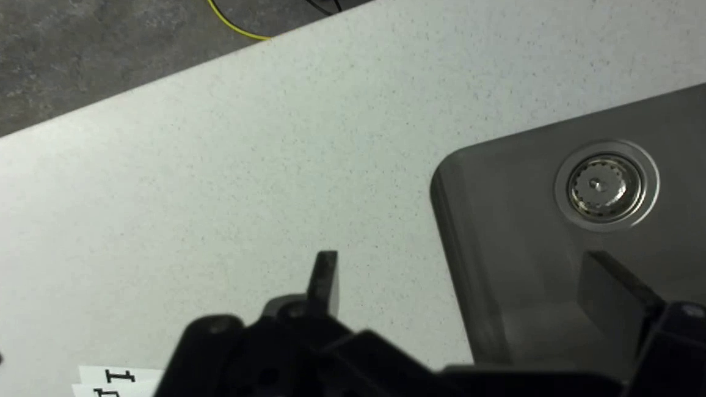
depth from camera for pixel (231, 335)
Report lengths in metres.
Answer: It's about 0.11 m away.
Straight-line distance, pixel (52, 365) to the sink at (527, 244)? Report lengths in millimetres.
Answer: Close to 637 mm.
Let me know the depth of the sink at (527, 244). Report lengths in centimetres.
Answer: About 57 cm.
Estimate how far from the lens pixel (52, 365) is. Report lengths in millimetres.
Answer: Somewhere near 595 mm.
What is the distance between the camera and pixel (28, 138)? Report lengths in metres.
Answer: It's about 0.54 m away.
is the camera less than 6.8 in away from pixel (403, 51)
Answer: nope
